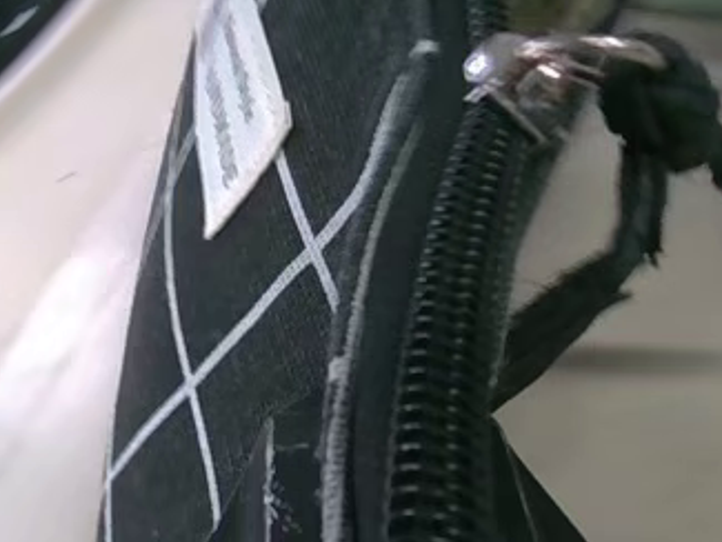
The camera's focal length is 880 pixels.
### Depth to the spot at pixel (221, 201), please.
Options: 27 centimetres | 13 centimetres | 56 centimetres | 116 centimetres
13 centimetres

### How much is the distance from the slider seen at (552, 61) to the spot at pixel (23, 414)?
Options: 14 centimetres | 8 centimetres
14 centimetres

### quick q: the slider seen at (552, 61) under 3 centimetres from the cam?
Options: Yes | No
No

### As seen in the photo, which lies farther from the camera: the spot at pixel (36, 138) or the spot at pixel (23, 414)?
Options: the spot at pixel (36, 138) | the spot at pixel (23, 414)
the spot at pixel (36, 138)

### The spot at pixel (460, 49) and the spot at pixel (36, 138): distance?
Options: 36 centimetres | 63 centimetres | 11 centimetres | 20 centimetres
20 centimetres

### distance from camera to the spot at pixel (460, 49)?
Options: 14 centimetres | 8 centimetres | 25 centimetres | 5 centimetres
8 centimetres

